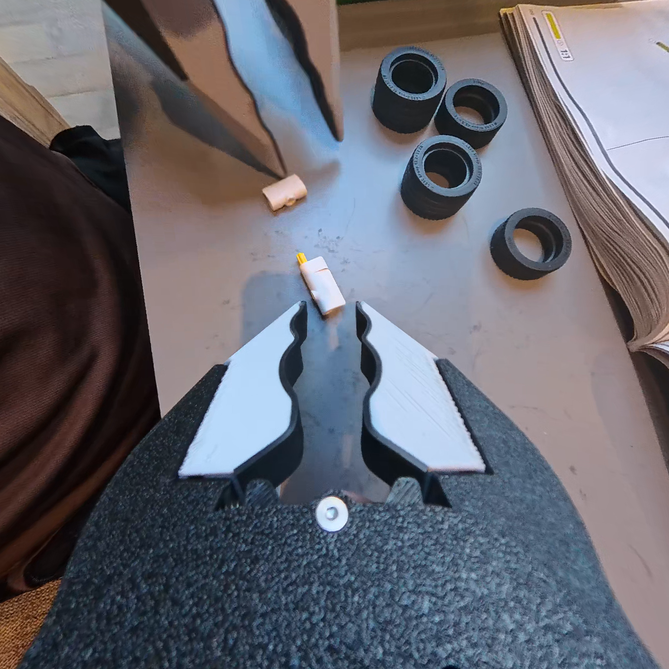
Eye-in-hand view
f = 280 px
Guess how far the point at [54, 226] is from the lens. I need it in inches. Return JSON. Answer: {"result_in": 6.5}
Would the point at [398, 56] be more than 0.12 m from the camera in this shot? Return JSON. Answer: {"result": true}
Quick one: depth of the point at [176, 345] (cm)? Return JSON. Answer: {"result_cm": 15.7}
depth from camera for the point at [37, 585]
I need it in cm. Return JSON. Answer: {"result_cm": 20.7}
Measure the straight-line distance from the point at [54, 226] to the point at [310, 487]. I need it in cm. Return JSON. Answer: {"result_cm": 20.9}
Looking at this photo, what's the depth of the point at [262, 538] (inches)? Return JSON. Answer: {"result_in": 1.9}
